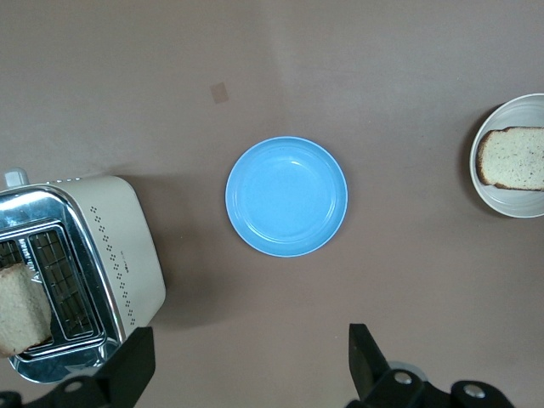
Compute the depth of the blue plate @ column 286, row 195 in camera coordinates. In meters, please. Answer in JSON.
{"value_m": 0.552}
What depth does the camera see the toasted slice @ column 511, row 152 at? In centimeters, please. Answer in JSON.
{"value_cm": 52.9}
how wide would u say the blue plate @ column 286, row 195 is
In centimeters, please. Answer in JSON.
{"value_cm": 19.8}
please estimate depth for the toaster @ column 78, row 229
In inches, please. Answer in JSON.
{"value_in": 15.2}
